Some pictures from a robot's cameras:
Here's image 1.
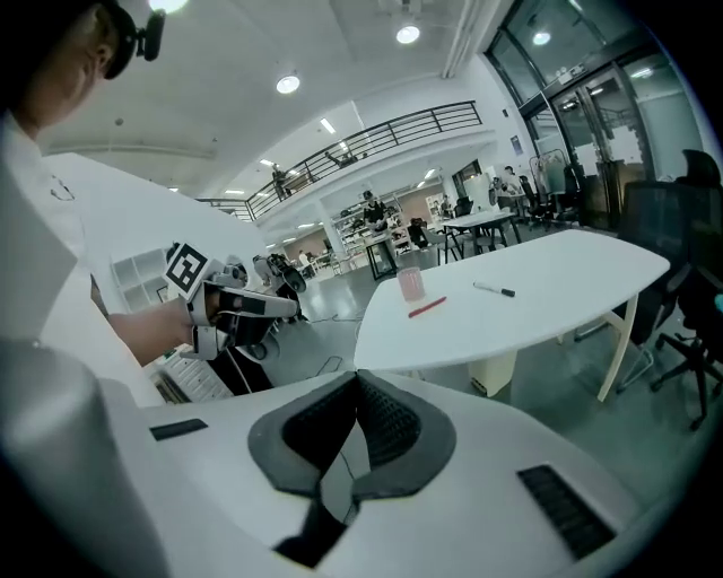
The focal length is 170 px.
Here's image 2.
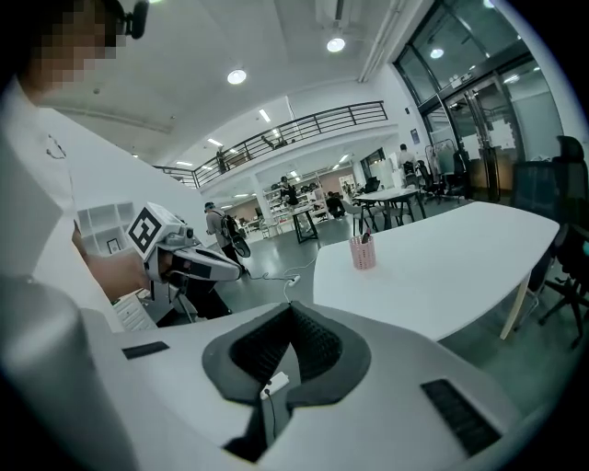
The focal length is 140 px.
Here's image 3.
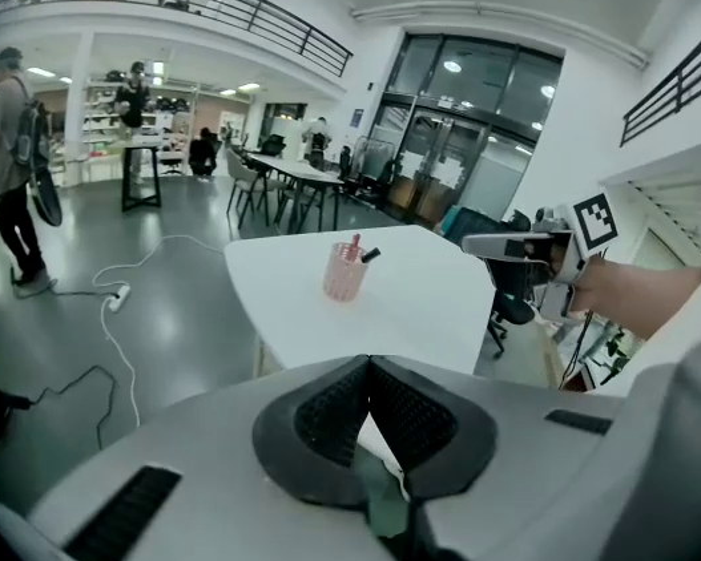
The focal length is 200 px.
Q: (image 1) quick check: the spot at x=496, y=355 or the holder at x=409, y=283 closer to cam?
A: spot at x=496, y=355
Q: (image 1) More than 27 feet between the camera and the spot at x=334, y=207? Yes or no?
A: No.
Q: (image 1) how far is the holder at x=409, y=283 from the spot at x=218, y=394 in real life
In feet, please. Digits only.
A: 7.1
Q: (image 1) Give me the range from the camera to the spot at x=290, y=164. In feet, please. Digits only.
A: 16.6
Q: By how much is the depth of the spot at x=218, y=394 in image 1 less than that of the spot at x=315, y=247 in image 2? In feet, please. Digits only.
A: 4.9
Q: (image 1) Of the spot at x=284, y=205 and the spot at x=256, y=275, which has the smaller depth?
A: spot at x=256, y=275
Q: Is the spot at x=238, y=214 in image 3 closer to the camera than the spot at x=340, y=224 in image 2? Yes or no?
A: Yes.
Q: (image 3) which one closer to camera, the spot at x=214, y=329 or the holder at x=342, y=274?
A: holder at x=342, y=274
